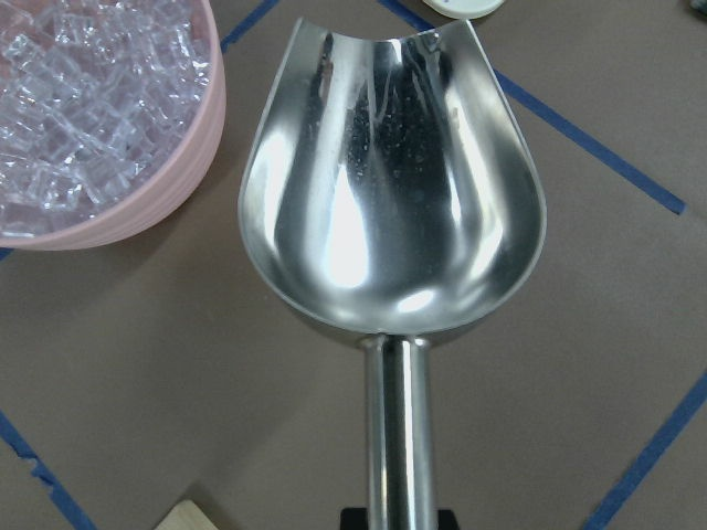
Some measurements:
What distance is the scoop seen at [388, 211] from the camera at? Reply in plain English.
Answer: Depth: 7.7 inches.
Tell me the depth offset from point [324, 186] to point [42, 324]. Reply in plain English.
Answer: Point [42, 324] sits 5.7 inches further back.
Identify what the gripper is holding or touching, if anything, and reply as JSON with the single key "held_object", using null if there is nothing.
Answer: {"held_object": "metal scoop"}
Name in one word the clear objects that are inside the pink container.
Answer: Cubes
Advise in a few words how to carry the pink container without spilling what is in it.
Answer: Keep it upright and level.
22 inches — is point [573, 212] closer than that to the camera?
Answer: yes
